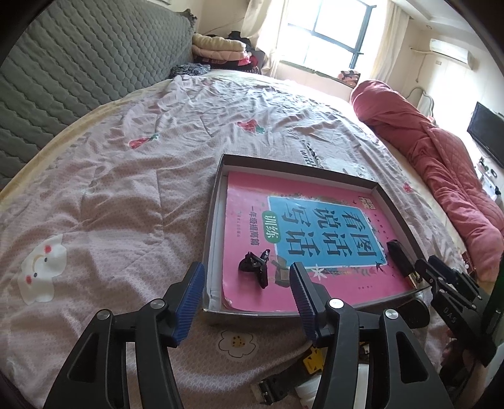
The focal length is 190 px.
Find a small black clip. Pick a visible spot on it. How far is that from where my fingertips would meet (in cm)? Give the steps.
Where the fingertips would meet: at (248, 266), depth ≈ 13.1 cm
Small black clip: at (252, 263), depth ≈ 17.7 cm
Ahead = object depth - fingertip depth = 17.7 - 13.1 = 4.6 cm
Right of the fingertips ≈ 0.4 cm
Down from the fingertips ≈ 1.0 cm
Total distance = sqrt(ahead^2 + right^2 + down^2) = sqrt(4.6^2 + 0.4^2 + 1.0^2) = 4.7 cm
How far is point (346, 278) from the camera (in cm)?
19.5
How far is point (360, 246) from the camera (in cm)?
23.6
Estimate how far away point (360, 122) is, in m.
0.800
